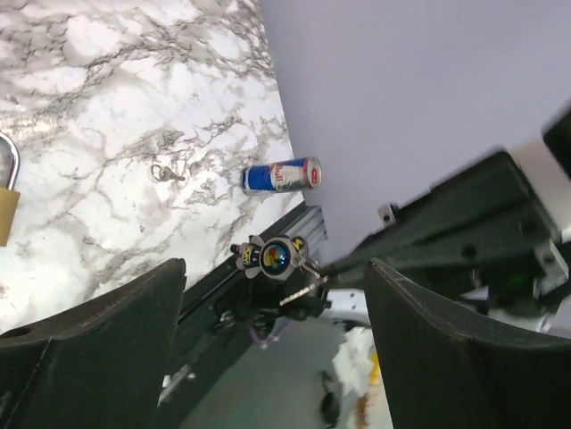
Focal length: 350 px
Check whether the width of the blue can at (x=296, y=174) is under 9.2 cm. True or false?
true

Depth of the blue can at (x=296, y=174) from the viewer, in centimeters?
54.9

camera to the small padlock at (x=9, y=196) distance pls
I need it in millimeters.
307

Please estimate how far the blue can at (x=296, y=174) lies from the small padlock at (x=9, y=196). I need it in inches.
14.1

